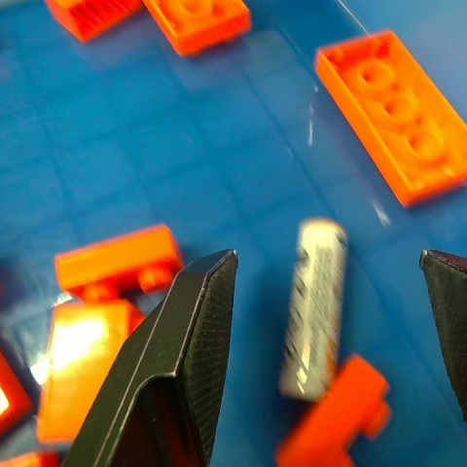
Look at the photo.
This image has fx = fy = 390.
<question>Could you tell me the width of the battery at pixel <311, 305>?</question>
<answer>About 1.5 centimeters.</answer>
